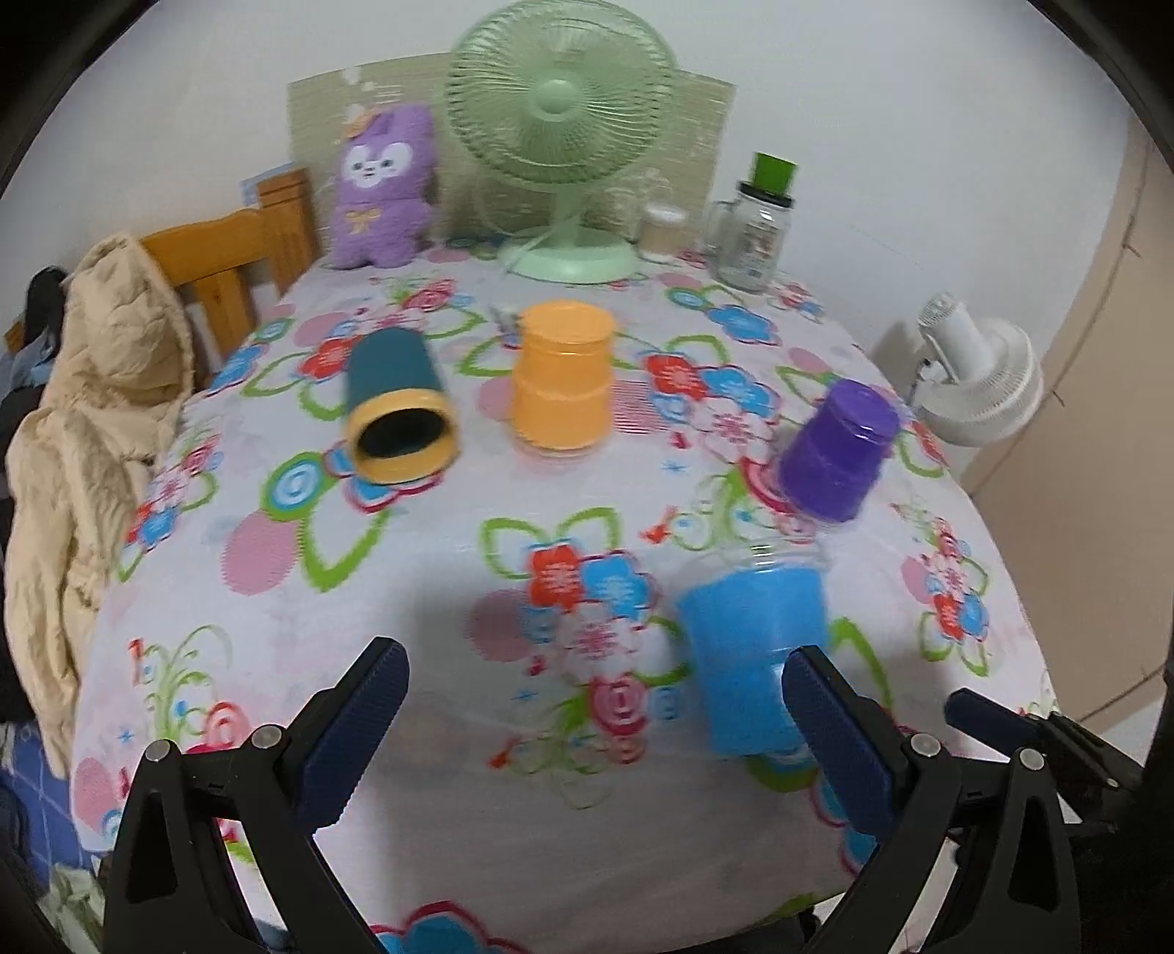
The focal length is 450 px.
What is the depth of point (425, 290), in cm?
41.6
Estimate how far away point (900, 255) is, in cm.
57.6
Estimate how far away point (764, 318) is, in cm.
45.9
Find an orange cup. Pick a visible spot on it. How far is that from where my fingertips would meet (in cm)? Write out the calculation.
Where the fingertips would meet: at (590, 629), depth ≈ 13.1 cm
Orange cup: at (564, 376), depth ≈ 23.7 cm
Ahead = object depth - fingertip depth = 23.7 - 13.1 = 10.6 cm
Right of the fingertips ≈ -1.4 cm
Down from the fingertips ≈ -10.9 cm
Total distance = sqrt(ahead^2 + right^2 + down^2) = sqrt(10.6^2 + (-1.4)^2 + (-10.9)^2) = 15.3 cm
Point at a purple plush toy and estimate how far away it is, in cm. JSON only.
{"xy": [389, 157], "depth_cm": 36.5}
